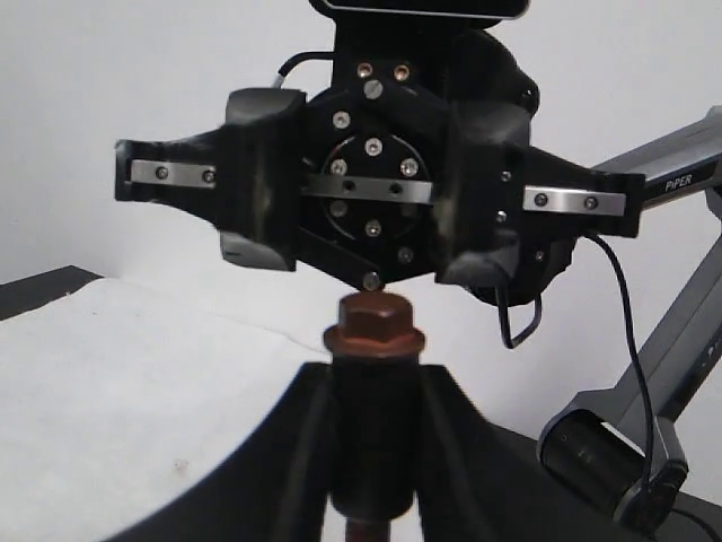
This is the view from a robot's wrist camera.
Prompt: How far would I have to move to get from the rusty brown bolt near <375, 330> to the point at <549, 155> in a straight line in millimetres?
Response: 100 mm or so.

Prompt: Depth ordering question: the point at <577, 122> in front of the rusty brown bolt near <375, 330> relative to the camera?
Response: nope

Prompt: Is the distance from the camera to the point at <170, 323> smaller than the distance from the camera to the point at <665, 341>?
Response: nope

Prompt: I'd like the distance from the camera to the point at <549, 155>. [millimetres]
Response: I'd estimate 175 mm.

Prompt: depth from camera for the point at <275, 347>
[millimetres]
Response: About 803 mm from the camera.

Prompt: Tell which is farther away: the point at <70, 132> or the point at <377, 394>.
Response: The point at <70, 132> sits farther back.

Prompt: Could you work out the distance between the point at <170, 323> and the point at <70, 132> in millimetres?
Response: Approximately 313 mm.

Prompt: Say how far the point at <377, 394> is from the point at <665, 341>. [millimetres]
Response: Just about 450 mm.

